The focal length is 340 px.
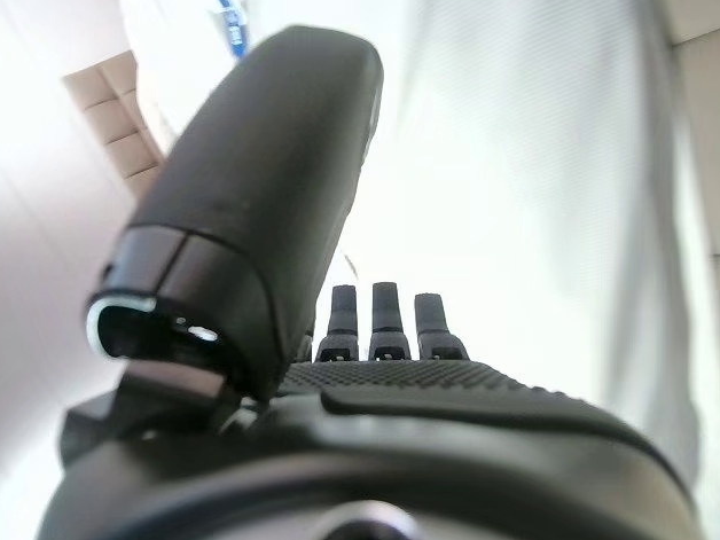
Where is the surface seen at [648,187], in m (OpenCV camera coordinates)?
(0.267, -0.077, 0.345)

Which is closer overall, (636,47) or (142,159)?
(636,47)

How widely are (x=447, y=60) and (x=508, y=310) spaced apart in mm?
274

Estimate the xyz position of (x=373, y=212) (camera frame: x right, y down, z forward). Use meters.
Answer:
(0.019, -0.085, 0.511)

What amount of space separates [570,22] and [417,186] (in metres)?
0.190

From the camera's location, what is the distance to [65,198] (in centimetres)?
122.8

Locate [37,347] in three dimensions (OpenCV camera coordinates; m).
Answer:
(-1.115, 0.270, 1.122)

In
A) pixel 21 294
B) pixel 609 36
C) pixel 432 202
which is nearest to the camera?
pixel 609 36

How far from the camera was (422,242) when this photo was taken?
463 millimetres

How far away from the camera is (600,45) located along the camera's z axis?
0.298 meters

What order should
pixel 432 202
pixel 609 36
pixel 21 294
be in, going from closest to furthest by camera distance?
pixel 609 36 → pixel 432 202 → pixel 21 294

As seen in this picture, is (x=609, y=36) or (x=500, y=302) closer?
(x=609, y=36)

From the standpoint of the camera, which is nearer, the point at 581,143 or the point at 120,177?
the point at 581,143

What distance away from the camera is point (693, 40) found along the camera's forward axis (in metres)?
0.329

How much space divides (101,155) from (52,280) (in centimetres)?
51.5

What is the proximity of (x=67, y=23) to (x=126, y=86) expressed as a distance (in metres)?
0.256

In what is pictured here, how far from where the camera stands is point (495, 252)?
15.48 inches

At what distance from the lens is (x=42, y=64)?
45.07 inches

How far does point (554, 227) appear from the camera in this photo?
350mm

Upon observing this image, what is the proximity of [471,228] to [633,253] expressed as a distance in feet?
0.479

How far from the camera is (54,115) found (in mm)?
1186

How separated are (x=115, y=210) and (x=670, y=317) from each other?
1.662 metres

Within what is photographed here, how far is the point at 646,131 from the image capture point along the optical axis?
12.90 inches
